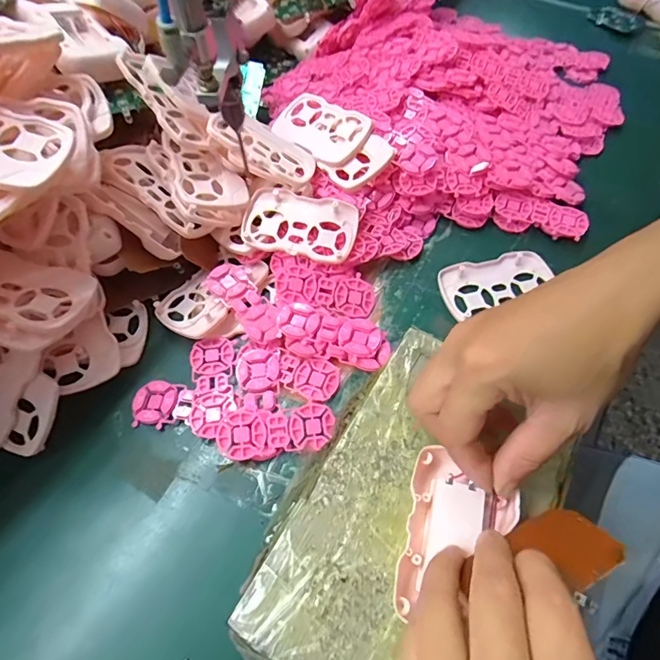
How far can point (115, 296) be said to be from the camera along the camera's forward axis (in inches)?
12.86

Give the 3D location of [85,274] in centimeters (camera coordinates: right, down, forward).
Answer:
(-16.6, -3.8, 28.8)

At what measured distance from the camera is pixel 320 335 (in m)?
0.301

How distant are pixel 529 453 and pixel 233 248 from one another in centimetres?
25.2

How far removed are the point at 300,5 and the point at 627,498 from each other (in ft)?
1.935

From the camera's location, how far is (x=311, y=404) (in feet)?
0.937

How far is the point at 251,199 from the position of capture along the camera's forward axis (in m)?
0.339

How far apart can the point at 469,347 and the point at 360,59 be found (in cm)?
38.1

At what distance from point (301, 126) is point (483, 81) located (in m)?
0.196

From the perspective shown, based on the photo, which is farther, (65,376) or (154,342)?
(154,342)

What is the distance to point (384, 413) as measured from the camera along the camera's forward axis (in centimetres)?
26.3

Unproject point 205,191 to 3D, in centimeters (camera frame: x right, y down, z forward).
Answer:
(-9.6, -10.6, 32.6)

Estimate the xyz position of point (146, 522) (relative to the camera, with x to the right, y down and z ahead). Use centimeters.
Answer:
(-11.2, 11.7, 25.8)

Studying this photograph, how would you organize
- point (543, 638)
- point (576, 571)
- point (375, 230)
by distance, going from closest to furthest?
point (543, 638) → point (576, 571) → point (375, 230)

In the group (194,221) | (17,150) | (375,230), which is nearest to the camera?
(17,150)

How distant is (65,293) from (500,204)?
0.341 metres

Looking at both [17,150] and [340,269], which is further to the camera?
[340,269]

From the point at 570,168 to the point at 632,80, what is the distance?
20.6cm

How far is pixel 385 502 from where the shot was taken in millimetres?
237

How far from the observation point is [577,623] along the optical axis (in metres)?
0.145

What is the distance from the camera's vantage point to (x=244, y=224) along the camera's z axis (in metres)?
0.334

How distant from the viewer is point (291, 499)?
0.248m

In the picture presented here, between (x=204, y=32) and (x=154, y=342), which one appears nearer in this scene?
(x=204, y=32)
